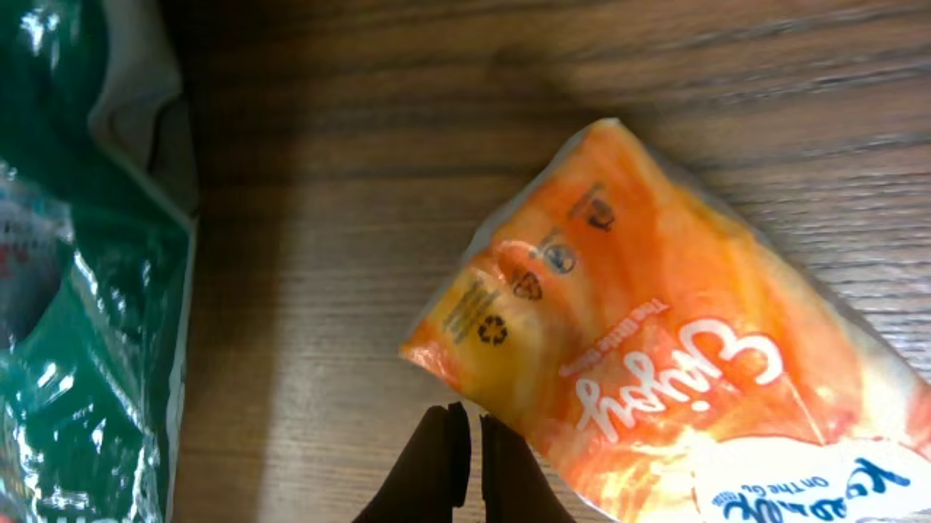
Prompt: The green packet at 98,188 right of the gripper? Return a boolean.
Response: False

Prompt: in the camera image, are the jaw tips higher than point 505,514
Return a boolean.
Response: True

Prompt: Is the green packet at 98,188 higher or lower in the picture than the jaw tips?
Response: Higher

